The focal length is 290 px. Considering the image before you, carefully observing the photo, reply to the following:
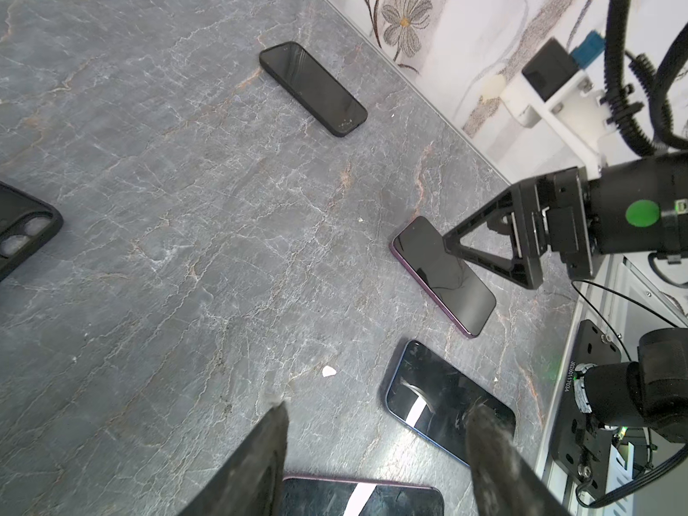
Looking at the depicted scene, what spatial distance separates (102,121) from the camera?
306mm

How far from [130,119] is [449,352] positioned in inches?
15.80

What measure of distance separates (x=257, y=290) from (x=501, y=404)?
0.276 m

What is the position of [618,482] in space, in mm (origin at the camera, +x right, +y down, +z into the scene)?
(314, 241, 296)

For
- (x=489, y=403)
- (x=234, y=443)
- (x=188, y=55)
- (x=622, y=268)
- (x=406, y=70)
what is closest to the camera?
(x=234, y=443)

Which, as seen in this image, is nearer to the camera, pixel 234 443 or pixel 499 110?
pixel 234 443

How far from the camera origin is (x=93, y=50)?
0.335 m

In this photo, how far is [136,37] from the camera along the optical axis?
0.360m

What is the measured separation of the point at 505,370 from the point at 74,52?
0.563 m

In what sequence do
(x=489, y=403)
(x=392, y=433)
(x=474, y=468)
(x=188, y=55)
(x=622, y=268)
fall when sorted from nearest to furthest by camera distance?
(x=474, y=468) → (x=392, y=433) → (x=489, y=403) → (x=188, y=55) → (x=622, y=268)

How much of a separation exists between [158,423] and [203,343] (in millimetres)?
56

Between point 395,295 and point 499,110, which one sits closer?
point 395,295

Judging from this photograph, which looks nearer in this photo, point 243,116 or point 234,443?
point 234,443

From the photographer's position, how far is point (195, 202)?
29.8 cm

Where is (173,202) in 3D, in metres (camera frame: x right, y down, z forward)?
(-0.158, -0.049, 0.292)

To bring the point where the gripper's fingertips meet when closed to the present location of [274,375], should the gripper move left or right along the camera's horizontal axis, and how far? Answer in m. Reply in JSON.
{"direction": "left", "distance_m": 0.068}

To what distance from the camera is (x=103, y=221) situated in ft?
0.883

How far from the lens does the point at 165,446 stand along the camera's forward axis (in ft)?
0.722

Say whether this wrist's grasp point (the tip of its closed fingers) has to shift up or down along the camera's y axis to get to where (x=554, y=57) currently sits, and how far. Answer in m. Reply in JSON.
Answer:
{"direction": "up", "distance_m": 0.174}

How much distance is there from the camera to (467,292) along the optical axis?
1.123 ft

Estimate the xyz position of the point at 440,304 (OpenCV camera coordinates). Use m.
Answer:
(0.115, 0.051, 0.327)

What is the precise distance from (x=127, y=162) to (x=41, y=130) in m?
0.066

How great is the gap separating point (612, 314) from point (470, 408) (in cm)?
32.8

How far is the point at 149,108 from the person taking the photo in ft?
1.069

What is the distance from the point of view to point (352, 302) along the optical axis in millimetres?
302

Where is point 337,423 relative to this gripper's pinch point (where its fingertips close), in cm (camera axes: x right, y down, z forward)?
(-1.5, 8.4, 15.9)

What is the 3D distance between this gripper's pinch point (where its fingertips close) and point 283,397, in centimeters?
17.8
